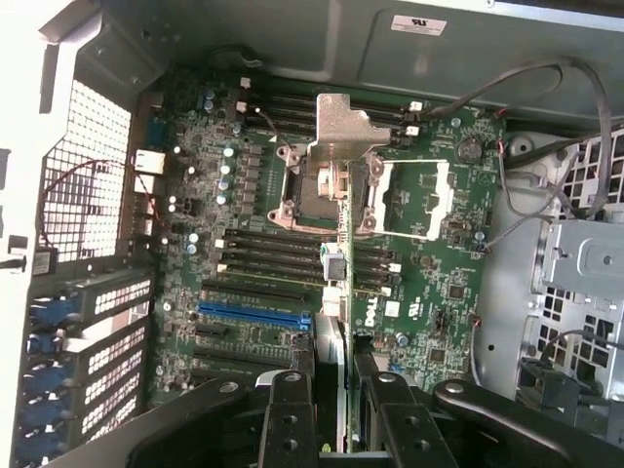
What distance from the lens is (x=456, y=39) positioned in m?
0.233

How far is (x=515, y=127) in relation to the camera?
1.130ft

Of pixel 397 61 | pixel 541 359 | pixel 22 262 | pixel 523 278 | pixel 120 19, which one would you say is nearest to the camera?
pixel 22 262

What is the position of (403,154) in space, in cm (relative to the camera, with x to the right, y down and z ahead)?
(8.0, -7.3, 33.2)

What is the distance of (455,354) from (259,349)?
174mm

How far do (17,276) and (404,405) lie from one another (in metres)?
0.197

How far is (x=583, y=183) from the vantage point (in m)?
0.318

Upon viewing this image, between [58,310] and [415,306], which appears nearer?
[58,310]

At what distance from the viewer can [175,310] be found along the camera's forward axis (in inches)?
13.38

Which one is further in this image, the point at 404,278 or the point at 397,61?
the point at 404,278

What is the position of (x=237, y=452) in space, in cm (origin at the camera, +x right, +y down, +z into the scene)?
(-1.9, 5.6, 10.0)

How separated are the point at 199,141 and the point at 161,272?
12.0 centimetres

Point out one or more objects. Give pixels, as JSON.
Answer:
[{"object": "processor socket", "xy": [322, 190]}, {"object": "gpu", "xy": [348, 245]}]

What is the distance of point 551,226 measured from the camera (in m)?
0.264

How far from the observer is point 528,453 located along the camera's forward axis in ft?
0.272

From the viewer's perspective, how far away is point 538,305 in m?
0.347

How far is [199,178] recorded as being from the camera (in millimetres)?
335

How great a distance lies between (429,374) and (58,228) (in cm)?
30.7
